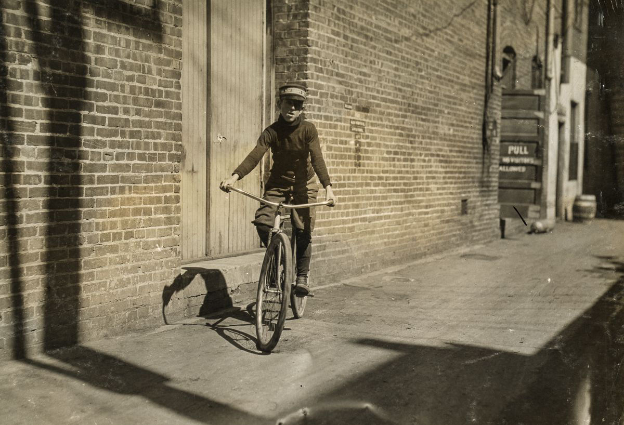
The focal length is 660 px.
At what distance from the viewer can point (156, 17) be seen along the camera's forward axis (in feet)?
19.0

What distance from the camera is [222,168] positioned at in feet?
23.7

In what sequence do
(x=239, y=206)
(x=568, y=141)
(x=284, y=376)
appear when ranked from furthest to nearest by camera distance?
1. (x=568, y=141)
2. (x=239, y=206)
3. (x=284, y=376)

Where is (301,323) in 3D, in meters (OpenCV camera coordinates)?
(-0.10, 1.03, 6.08)

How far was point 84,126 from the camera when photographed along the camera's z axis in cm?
519

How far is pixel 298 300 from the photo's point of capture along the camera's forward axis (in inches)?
245

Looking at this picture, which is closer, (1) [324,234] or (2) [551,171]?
(1) [324,234]

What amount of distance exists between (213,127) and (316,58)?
1.68m

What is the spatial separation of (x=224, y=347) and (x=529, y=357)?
239 cm

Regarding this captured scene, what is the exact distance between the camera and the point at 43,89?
4.86m

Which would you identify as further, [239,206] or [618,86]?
[618,86]

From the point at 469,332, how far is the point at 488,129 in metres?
8.66

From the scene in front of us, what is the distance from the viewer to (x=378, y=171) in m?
9.57

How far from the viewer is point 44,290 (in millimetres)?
4926

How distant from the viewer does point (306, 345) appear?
5.32m

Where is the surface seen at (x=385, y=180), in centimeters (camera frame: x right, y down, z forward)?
(108, -48, 977)

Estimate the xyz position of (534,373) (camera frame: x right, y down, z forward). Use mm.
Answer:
(1579, 1144, 4668)

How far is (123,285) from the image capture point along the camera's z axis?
559 centimetres

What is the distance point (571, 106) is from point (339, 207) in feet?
51.5

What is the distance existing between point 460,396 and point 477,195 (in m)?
9.68

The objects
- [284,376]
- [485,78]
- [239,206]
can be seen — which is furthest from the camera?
[485,78]

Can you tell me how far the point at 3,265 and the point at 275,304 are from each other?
204 cm

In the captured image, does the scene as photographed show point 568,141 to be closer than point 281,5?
No
